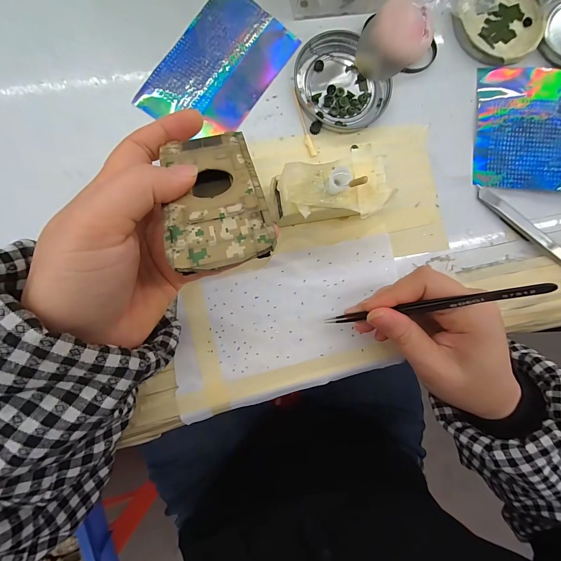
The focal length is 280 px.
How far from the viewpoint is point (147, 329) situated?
0.159 meters

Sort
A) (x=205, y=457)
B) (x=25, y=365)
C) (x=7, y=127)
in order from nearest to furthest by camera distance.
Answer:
(x=25, y=365) → (x=7, y=127) → (x=205, y=457)

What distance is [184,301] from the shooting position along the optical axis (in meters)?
0.216

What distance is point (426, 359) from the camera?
0.600 feet

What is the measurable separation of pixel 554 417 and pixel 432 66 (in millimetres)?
285

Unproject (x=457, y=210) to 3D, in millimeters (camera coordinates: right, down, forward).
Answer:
(152, -60, 244)

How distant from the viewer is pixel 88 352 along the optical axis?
11.3 cm

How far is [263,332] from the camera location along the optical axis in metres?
0.222

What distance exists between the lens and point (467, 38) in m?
0.250

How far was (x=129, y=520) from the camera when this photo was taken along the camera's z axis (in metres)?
0.584

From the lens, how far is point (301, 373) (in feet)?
0.736

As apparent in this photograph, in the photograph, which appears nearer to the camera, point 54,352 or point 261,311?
point 54,352

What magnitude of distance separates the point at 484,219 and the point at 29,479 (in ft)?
1.138

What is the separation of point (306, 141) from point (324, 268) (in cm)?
10.4

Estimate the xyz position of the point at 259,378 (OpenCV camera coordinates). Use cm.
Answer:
(-1.6, 7.6, 22.0)

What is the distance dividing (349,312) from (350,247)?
0.180ft

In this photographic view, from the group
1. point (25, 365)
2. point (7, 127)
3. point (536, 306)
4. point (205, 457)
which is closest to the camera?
point (25, 365)

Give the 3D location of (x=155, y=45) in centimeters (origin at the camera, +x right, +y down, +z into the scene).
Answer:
(-9.8, -18.4, 22.3)

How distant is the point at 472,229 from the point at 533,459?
0.171 meters

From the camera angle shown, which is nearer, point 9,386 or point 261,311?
point 9,386

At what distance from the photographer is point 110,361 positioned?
12.0cm

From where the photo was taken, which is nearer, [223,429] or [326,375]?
[326,375]

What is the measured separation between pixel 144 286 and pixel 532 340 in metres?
2.000
